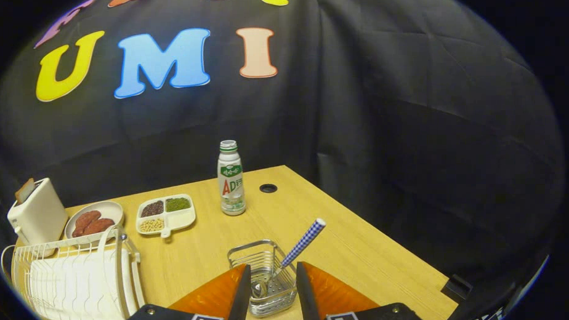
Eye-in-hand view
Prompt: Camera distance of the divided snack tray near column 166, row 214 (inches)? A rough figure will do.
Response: roughly 16 inches

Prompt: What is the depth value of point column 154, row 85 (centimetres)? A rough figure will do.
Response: roughly 55 centimetres

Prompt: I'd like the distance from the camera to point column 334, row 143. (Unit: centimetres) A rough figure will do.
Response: roughly 91 centimetres

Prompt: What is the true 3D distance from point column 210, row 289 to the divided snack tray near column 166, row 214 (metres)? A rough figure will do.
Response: roughly 0.41 metres

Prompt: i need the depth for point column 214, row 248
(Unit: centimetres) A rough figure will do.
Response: roughly 35 centimetres

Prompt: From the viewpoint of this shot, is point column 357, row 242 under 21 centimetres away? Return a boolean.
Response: false

